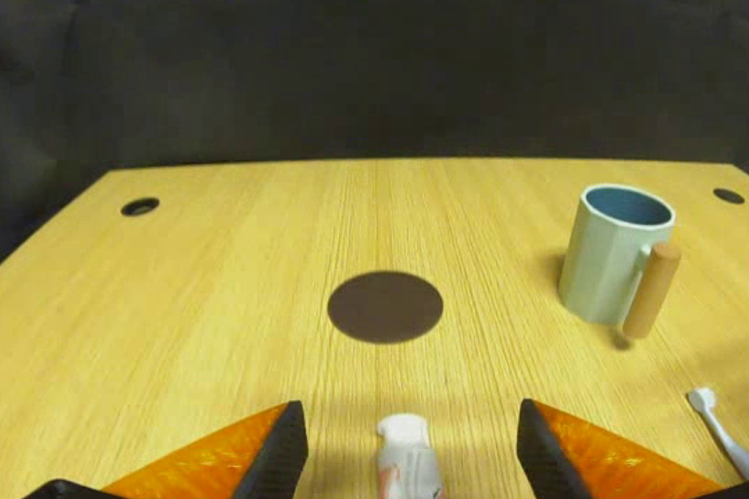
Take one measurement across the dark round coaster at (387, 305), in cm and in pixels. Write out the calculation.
Actual span ~ 9.9 cm
Edge pixels: (327, 307), (442, 307)
Span in pixels = 442 - 327 = 115 px
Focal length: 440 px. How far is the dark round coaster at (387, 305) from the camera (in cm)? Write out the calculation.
Distance = focal length * actual span / span in pixels = 440 * 9.9 / 115 = 37.9 cm
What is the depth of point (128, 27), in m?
0.526
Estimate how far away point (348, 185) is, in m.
0.611
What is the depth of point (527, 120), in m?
0.672
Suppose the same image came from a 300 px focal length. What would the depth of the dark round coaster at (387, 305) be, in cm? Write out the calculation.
Distance = focal length * actual span / span in pixels = 300 * 9.9 / 115 = 25.8 cm
